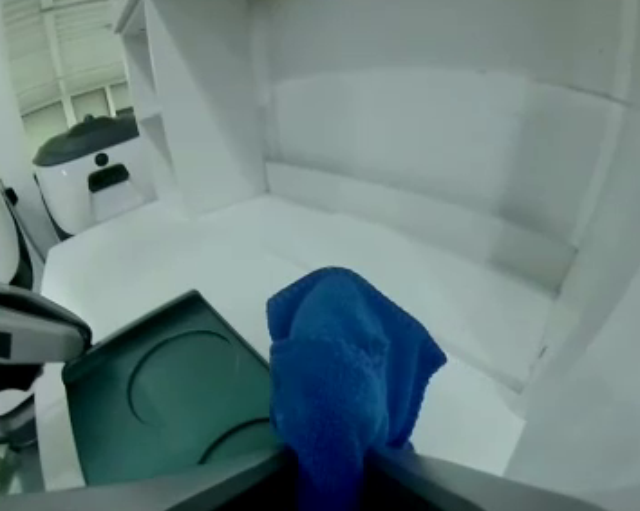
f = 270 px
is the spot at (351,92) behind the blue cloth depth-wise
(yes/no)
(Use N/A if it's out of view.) Yes.
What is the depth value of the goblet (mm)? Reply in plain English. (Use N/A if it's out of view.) N/A
